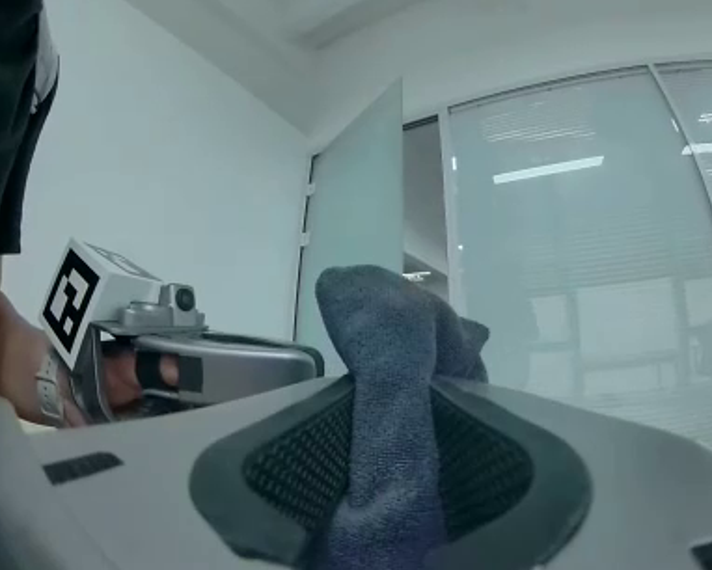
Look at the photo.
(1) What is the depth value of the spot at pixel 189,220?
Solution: 124.7 cm
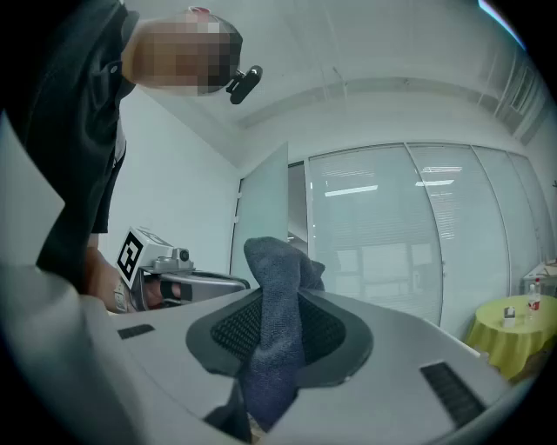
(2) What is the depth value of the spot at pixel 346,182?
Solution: 109.8 cm
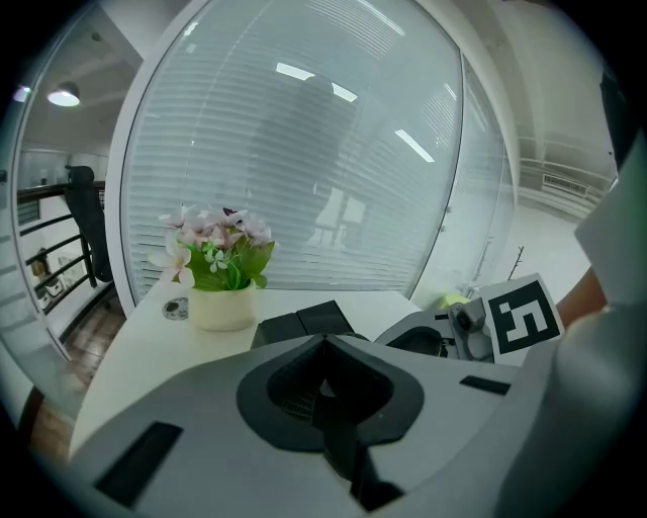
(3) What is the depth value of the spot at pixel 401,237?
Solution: 51.5 cm
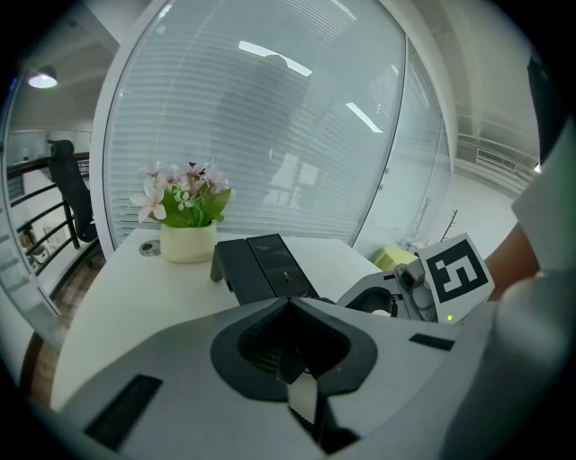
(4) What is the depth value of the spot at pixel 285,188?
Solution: 43.0 cm
